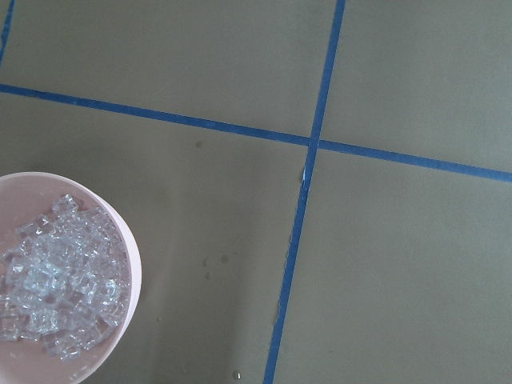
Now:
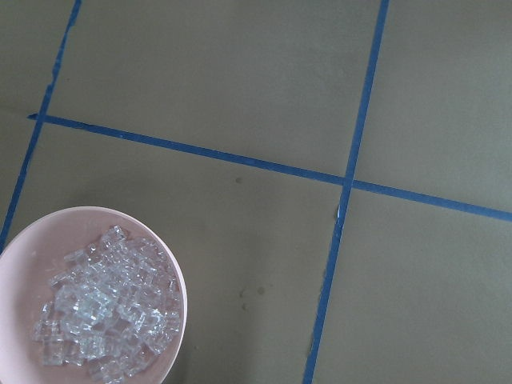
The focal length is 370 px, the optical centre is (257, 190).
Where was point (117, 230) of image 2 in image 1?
[69, 199]
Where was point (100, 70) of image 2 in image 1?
[51, 34]
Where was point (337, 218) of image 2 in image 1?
[302, 180]
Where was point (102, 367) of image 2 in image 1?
[56, 341]
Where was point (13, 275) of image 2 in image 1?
out of view
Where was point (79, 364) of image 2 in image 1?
[35, 339]
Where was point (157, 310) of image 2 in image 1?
[112, 281]
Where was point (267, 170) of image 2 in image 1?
[228, 132]
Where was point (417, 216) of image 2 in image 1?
[387, 175]
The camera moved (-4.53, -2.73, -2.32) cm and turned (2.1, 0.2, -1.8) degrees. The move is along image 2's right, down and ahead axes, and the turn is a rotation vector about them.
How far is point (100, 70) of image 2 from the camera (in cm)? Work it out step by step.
Match in image 1: (51, 34)
Lens distortion: small
Without the rotation = (51, 34) rotated by (-2.1, -0.2, 1.8) degrees = (57, 43)
Shift in x = 57 − 100 = -43 px
Pixels from centre = 57 − 257 = -200 px
Depth = (focal length × move right − pixels from centre × move ahead) / shift = (370 × (-4.53) − (-200) × (-2.32)) / (-43) = (-1676.1 − 464) / (-43) = -2140.1 / (-43) = 49.8 cm
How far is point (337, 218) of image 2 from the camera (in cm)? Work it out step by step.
Match in image 1: (302, 180)
Lens distortion: small
Without the rotation = (302, 180) rotated by (-2.1, -0.2, 1.8) degrees = (301, 195)
Shift in x = 301 − 337 = -36 px
Pixels from centre = 301 − 257 = 44 px
Depth = (focal length × move right − pixels from centre × move ahead) / shift = (370 × (-4.53) − 44 × (-2.32)) / (-36) = (-1676.1 − (-102.08)) / (-36) = -1574.02 / (-36) = 43.7 cm
